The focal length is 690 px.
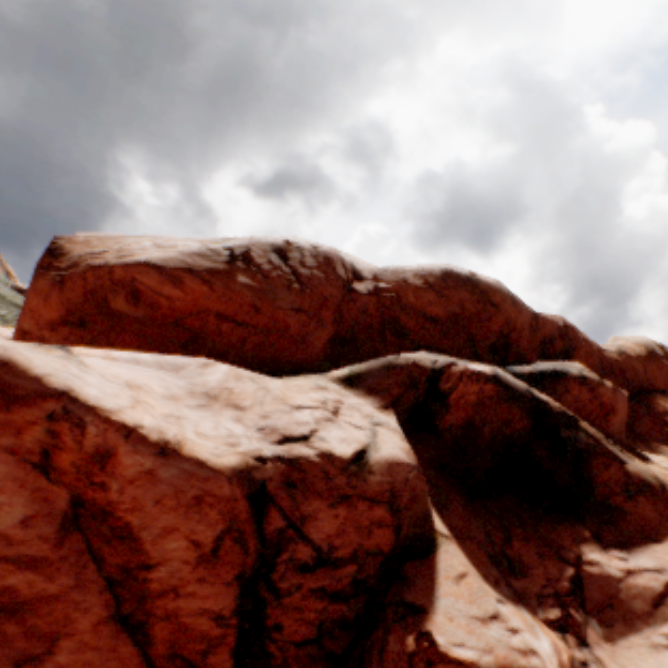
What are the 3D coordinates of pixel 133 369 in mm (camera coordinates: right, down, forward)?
(-5069, 1043, 18083)

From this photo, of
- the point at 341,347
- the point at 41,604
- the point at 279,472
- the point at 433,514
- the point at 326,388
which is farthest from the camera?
the point at 341,347

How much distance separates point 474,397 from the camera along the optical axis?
20381 millimetres

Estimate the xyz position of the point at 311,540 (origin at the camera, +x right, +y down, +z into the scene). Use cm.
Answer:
(-49, 476, 1514)

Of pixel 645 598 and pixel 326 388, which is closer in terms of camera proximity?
pixel 645 598

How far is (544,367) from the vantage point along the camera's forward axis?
950 inches

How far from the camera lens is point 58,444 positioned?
1384 centimetres

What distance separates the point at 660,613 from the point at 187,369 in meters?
14.0

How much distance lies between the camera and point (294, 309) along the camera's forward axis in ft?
83.5

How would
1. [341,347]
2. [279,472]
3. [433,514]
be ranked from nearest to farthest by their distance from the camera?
[279,472]
[433,514]
[341,347]

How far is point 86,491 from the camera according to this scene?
13.6 m

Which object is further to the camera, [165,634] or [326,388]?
[326,388]

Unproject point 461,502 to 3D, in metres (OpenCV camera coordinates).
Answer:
(3.56, 4.70, 18.29)

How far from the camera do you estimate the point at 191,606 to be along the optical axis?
1375cm

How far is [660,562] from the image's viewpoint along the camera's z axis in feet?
56.3

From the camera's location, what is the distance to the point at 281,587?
14.5 m

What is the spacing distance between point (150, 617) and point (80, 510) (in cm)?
259

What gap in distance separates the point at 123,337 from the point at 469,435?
1248 centimetres

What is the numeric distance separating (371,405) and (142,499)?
8794mm

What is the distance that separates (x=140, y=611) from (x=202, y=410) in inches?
208

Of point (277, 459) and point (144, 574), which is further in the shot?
point (277, 459)

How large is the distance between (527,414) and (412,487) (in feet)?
19.7

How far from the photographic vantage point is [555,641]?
13956 mm
